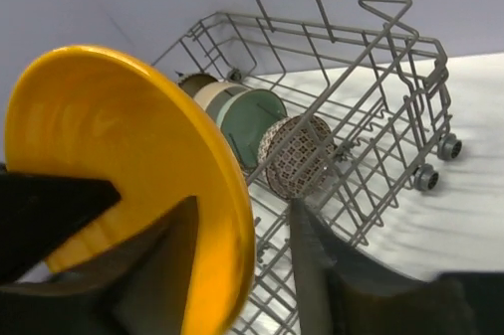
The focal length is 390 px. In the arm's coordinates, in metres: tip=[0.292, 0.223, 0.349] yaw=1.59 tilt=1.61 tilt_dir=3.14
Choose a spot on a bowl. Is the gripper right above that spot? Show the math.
Bowl: at (119, 151)
Spot straight below the gripper: (241, 206)
Gap right in the image ≈ -0.056 m
Gap up in the image ≈ 0.037 m
Image right, in the arm's axes = (cos(yaw), sin(yaw)) = (cos(1.59), sin(1.59)) = (-0.019, 1.000)
Image up, in the arm's axes = (-sin(yaw), cos(yaw)) = (-1.000, -0.019)
Move = gap right × image right + gap up × image up = -0.056 × (-0.019, 1.000) + 0.037 × (-1.000, -0.019) = (-0.036, -0.057) m
Target = tip + move = (0.292, 0.223) + (-0.036, -0.057) = (0.256, 0.166) m
Length of the move = √((-0.036)² + (-0.057)²) = 0.067 m
Lined up (within 0.02 m)? 0.067 ≥ 0.02, so no
